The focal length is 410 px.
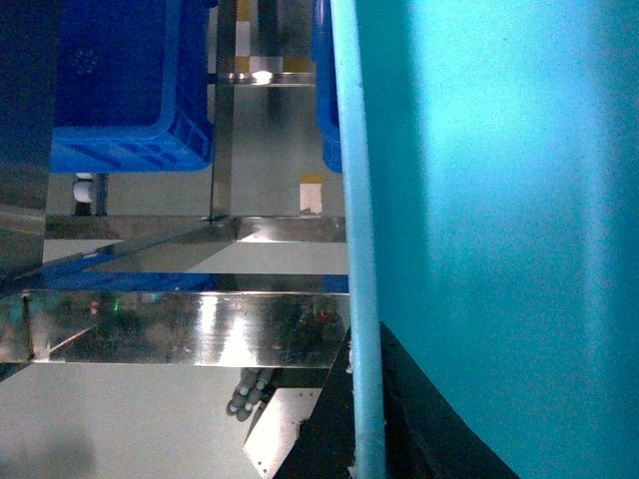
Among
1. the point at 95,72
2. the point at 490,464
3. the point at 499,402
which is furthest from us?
the point at 95,72

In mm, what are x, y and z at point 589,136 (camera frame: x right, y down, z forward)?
(106, -46, 162)

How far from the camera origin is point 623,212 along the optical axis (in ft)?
0.521

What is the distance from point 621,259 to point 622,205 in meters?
0.022

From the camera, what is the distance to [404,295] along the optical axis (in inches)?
6.07

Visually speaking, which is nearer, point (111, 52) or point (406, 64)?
point (406, 64)

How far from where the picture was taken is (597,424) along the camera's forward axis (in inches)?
6.21

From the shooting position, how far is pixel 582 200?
0.533 ft

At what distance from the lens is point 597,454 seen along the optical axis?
15.7cm

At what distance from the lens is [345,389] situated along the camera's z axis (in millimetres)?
74

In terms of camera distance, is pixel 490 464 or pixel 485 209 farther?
pixel 485 209

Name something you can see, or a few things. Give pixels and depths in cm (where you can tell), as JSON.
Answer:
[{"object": "shiny steel rail", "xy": [180, 328], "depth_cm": 20.3}, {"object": "dark blue crate", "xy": [121, 90]}]

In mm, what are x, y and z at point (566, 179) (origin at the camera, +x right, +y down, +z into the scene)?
(97, -29, 163)

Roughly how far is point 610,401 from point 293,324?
0.448 feet

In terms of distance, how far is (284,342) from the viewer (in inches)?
7.85

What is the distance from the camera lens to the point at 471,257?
0.522 ft

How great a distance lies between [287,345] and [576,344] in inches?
4.96

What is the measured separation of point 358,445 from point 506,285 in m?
0.110
